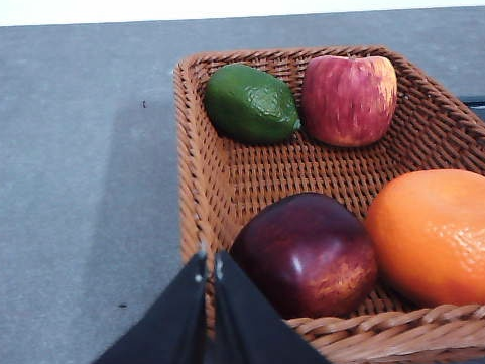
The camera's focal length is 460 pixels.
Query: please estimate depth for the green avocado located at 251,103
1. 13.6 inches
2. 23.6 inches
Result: 1
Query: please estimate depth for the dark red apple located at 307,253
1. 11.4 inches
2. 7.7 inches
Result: 2
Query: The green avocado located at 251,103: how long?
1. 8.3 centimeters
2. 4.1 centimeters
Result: 1
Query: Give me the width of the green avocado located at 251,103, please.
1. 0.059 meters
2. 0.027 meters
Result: 1
